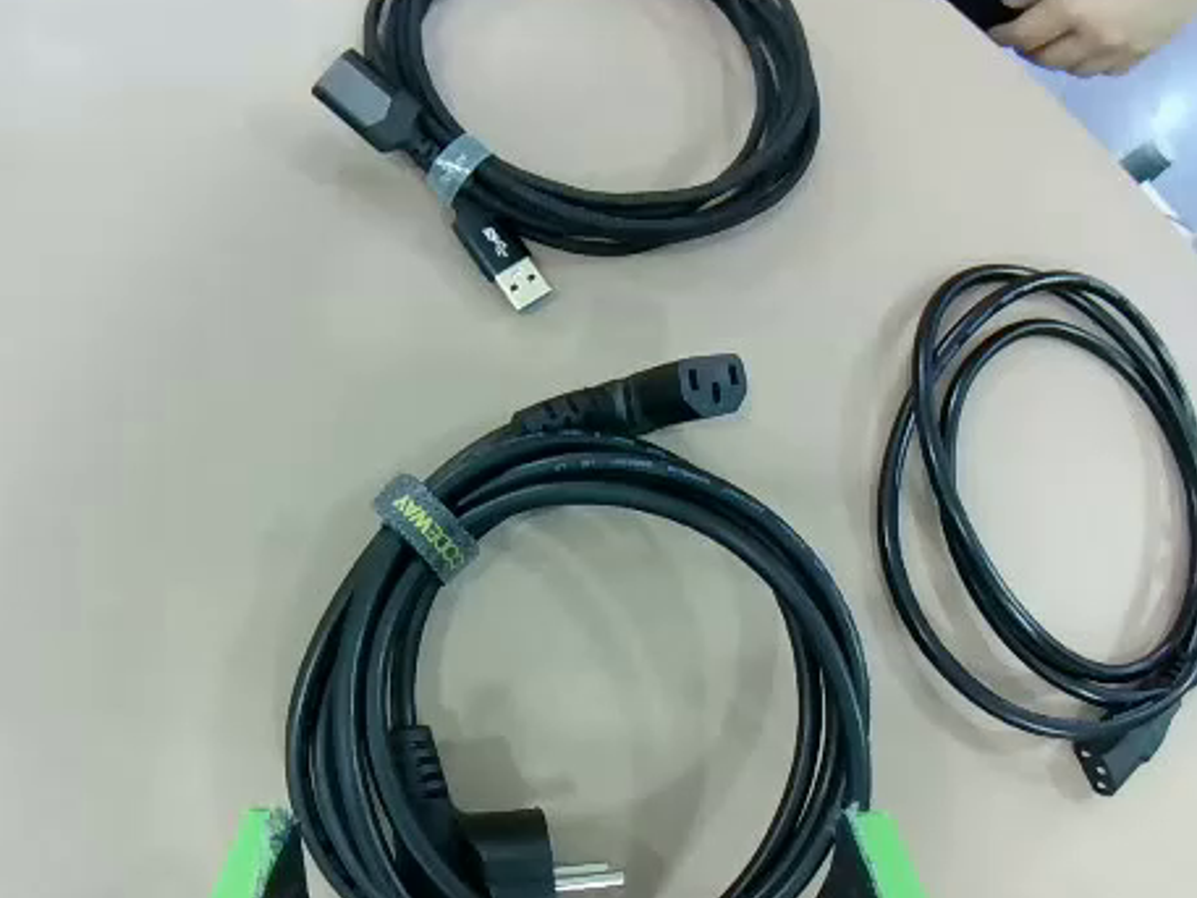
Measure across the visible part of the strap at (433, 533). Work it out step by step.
Physical span ≈ 2.8 cm
Edges: (385, 486), (465, 565)
Span in pixels = √((465 - 385)² + (565 - 486)²) = 112 px
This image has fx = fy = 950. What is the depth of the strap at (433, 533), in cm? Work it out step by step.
Distance = focal length × physical span / span in pixels = 950 × 2.8 / 112 = 23.8 cm
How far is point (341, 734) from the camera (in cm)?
22.2
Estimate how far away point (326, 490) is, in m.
0.253
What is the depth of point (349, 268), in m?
0.261
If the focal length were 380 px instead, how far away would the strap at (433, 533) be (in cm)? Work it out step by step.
Distance = focal length × physical span / span in pixels = 380 × 2.8 / 112 = 9.5 cm
